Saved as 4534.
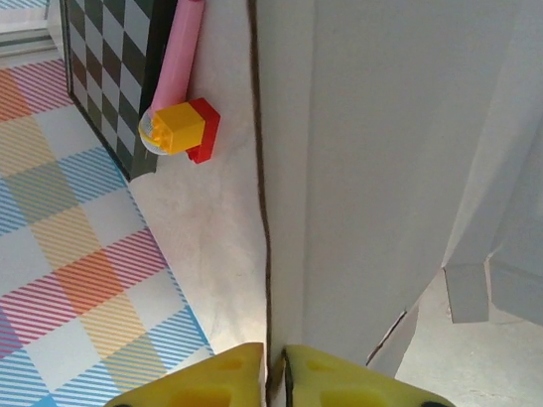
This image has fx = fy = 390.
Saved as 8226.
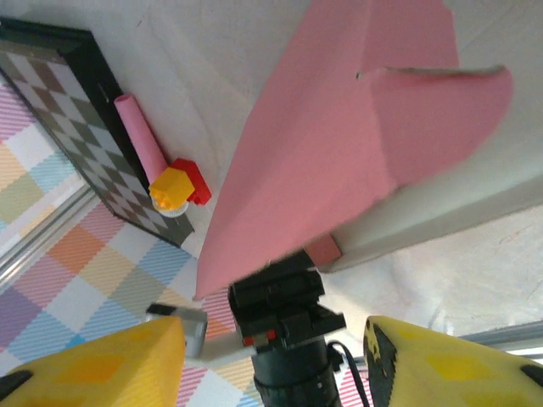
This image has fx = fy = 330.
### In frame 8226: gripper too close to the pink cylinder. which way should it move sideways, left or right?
right

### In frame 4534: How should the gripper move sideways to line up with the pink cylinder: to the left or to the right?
left

